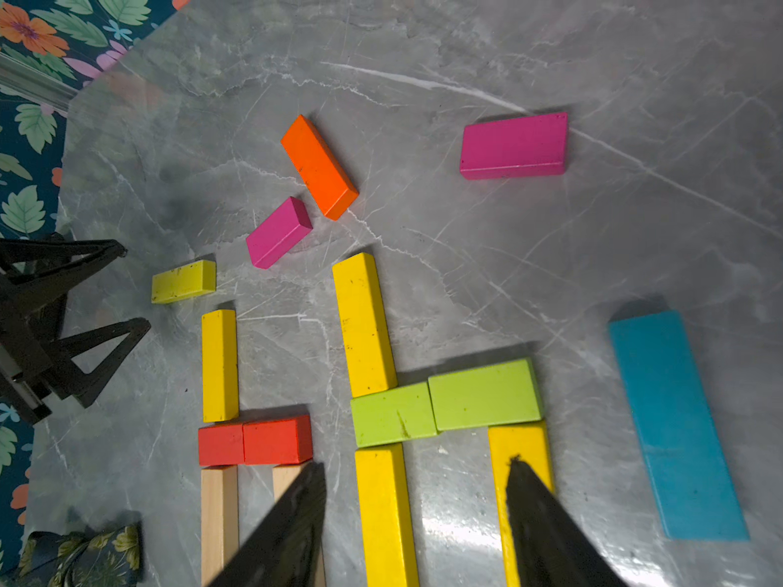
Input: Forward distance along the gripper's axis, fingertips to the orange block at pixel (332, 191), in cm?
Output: 19.8
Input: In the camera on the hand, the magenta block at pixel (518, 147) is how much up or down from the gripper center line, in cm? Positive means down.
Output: -7.1
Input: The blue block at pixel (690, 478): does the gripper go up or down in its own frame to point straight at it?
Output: down
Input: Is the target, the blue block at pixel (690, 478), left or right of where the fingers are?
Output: right
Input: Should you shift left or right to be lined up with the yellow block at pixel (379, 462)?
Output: left
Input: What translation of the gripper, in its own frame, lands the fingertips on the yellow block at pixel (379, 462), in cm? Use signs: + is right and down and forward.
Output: (-1.6, 9.9, 8.4)
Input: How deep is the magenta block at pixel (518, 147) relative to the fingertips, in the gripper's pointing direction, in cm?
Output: 14.6
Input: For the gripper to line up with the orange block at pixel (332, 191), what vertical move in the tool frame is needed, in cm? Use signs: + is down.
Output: -3.8
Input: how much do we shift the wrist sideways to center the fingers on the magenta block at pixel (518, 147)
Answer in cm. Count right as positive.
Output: 6.5
